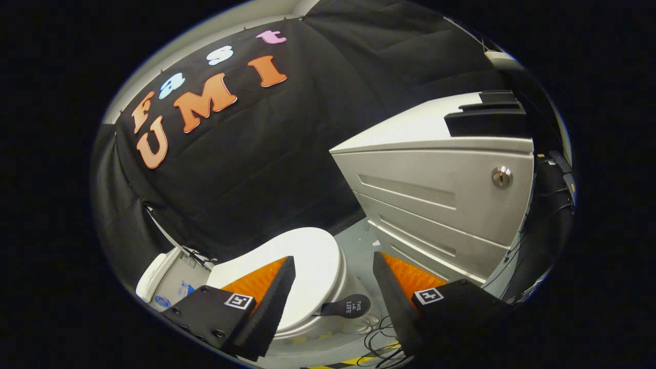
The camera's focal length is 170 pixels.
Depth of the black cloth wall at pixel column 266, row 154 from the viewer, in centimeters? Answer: 90.6 cm
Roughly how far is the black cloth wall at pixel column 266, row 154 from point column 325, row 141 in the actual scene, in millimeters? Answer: 373 mm
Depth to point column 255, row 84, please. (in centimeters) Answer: 73.6 cm
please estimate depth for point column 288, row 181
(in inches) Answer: 39.5 in
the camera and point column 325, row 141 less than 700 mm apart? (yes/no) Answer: no
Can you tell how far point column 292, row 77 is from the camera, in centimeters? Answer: 79.2 cm
